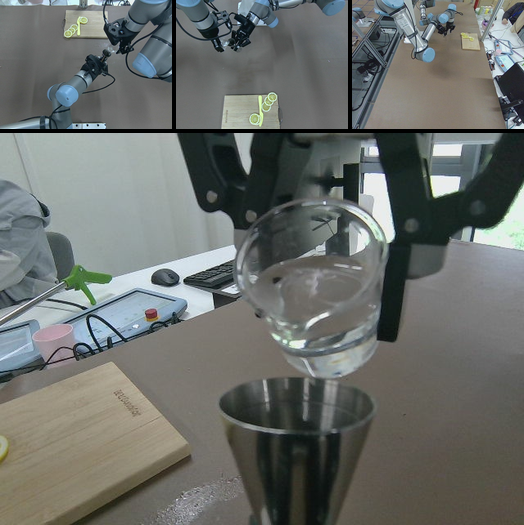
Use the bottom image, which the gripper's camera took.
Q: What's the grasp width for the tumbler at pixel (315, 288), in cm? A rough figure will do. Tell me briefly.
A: My estimate is 6cm.
